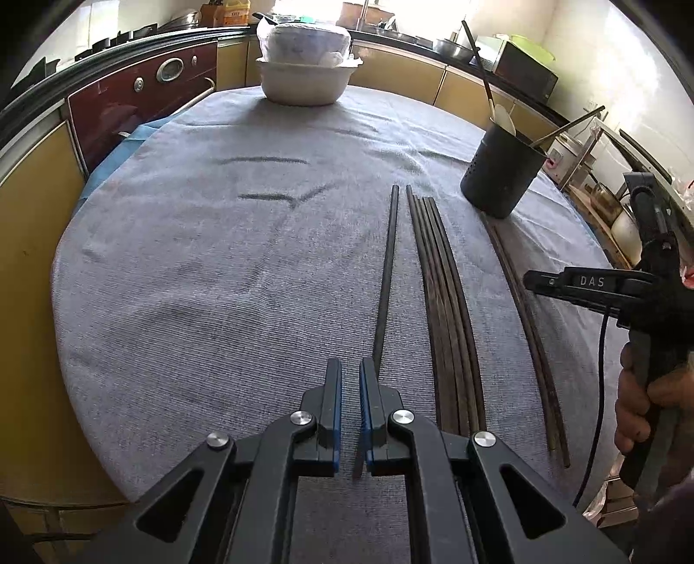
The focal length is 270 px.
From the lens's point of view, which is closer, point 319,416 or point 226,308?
point 319,416

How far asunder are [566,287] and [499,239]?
0.104 meters

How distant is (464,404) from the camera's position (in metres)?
0.143

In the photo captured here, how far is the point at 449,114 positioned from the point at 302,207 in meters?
0.614

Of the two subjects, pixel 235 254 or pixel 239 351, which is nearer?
pixel 239 351

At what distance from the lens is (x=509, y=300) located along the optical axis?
201 mm

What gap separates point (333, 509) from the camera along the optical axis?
0.335ft

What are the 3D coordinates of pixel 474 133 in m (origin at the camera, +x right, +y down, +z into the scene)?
(0.302, -0.386, 0.488)

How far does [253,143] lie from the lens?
0.262 m

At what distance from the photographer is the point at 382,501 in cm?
10.7

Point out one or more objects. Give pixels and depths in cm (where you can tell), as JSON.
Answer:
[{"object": "white bowl", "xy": [304, 83], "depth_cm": 31.8}, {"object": "oven", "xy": [139, 96]}, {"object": "single black chopstick", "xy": [387, 269], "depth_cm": 19.0}]

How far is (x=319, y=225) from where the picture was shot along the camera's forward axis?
0.202 meters

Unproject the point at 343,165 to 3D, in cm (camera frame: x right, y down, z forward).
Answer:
(-0.4, -14.1, 26.1)

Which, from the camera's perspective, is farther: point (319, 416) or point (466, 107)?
point (466, 107)

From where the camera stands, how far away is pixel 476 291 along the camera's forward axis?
0.646ft

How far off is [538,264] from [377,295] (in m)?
0.210

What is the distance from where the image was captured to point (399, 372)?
150mm

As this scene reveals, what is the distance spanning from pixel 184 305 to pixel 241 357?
0.171ft
